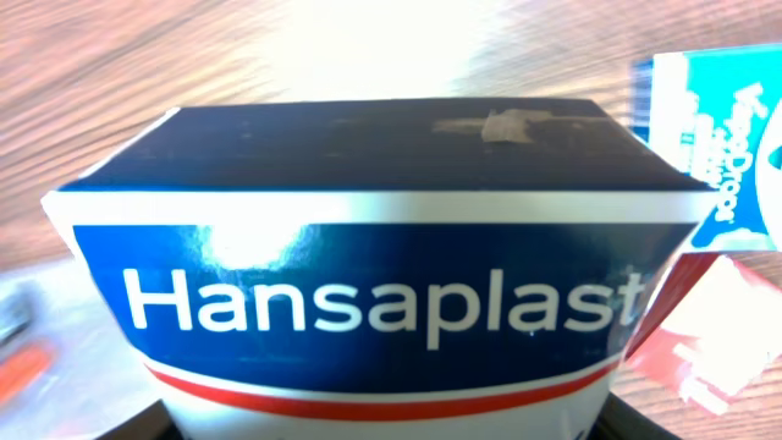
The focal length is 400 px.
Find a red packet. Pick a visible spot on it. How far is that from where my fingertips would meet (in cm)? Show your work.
Where the fingertips would meet: pixel (386, 364), depth ~ 9.5 cm
Red packet: pixel (710, 348), depth ~ 23.7 cm
Forward = object depth - fingertip depth = 23.7 - 9.5 = 14.2 cm
Right of the fingertips ~ 19.6 cm
Down from the fingertips ~ 4.4 cm
Straight-line distance = sqrt(forward**2 + right**2 + down**2) = sqrt(14.2**2 + 19.6**2 + 4.4**2) = 24.6 cm
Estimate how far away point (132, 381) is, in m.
0.328
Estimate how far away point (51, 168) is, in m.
0.284
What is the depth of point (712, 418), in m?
0.278
